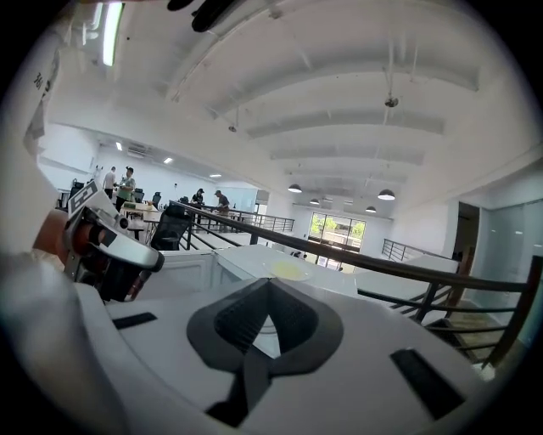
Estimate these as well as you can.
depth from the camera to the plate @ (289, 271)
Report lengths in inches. Depth: 14.2 in.
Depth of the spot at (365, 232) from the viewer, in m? I'd estimate 5.537 m.
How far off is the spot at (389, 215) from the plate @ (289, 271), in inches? Around 296.8 in, point to point.
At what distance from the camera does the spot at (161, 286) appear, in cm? About 28.7 cm.
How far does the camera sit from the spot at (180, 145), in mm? About 2760 mm.
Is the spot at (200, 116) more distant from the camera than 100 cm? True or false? true
